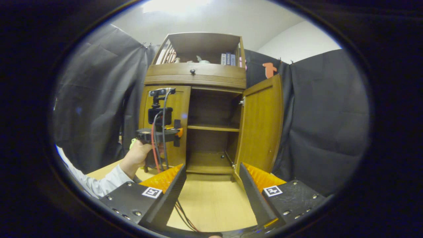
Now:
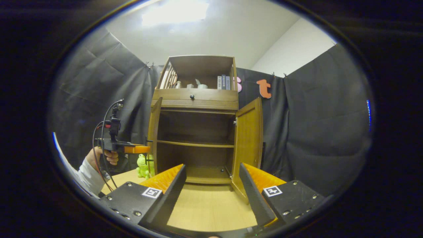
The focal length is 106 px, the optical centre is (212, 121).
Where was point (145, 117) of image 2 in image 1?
[139, 97]
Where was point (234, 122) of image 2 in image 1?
[241, 102]
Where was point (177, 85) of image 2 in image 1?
[176, 61]
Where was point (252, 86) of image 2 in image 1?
[258, 68]
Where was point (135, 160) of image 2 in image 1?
[128, 146]
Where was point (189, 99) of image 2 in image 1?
[189, 73]
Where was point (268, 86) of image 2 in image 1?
[274, 69]
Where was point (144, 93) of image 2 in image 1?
[140, 73]
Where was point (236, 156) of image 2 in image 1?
[242, 142]
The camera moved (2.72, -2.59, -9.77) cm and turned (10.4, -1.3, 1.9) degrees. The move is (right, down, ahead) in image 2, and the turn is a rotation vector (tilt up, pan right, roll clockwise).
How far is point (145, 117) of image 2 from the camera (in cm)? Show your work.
Same point in image 1: (139, 97)
Lens distortion: too large to triangulate
Estimated depth ≈ 99.7 cm
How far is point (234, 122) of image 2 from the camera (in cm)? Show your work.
Same point in image 1: (241, 102)
Lens distortion: small
Without the rotation = (241, 102) rotated by (-10.4, 1.3, -1.9) degrees = (243, 120)
Disparity in x = 243 - 234 = 9 px, too small to triangulate
Estimated depth ≈ 66.9 cm
